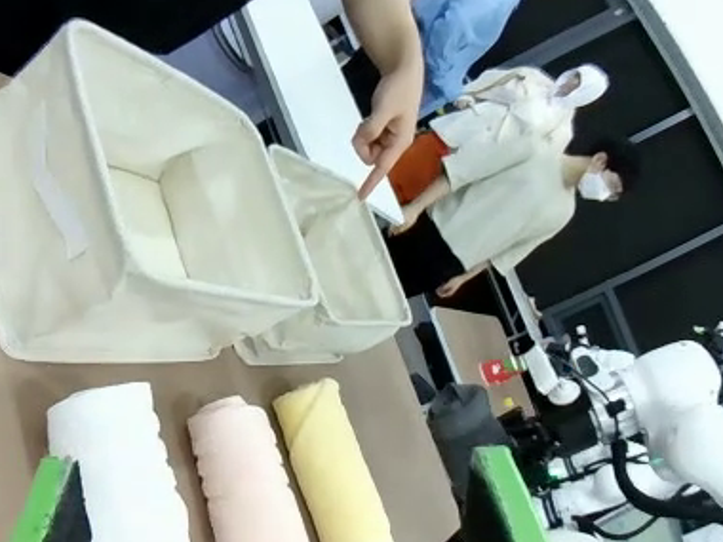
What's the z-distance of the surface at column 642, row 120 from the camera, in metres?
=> 3.78 m.
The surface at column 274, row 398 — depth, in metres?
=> 0.76 m.
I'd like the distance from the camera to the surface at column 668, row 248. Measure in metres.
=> 3.72 m.
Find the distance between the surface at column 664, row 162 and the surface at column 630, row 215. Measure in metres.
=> 0.38 m.
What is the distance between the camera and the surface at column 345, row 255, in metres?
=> 0.97 m.
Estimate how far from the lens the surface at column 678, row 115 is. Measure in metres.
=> 3.69 m.
